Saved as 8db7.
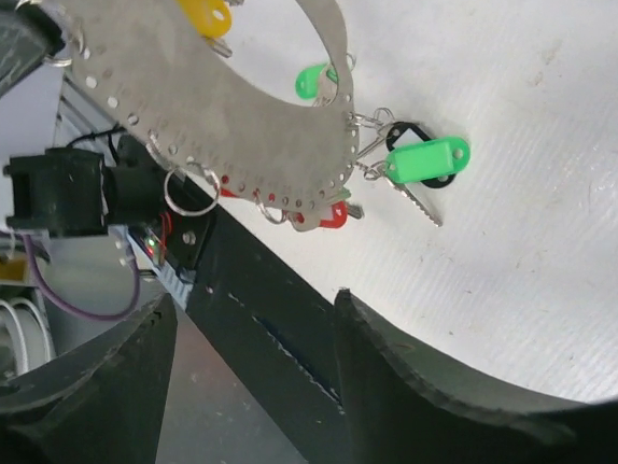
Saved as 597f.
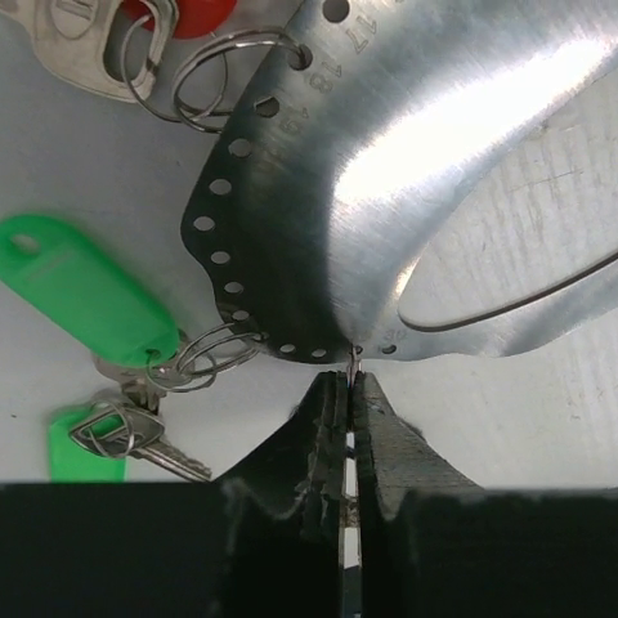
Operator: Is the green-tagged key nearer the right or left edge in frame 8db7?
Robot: right
